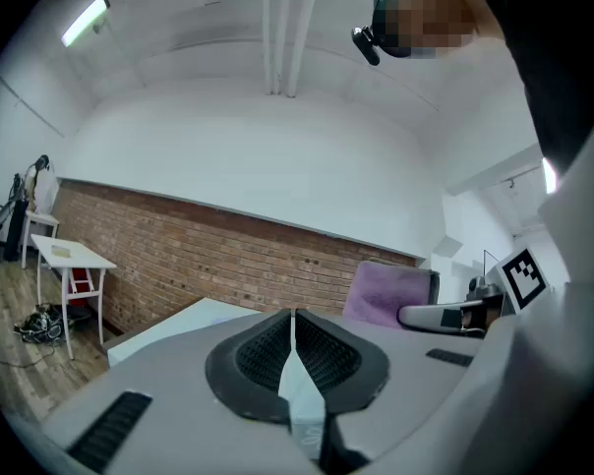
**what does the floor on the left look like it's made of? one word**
wood

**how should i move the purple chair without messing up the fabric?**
hold it by the frame

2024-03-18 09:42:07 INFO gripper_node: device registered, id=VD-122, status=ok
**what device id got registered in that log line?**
it's VD-122

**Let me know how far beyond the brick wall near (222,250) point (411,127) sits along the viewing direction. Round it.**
36 cm.

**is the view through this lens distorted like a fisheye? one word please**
yes

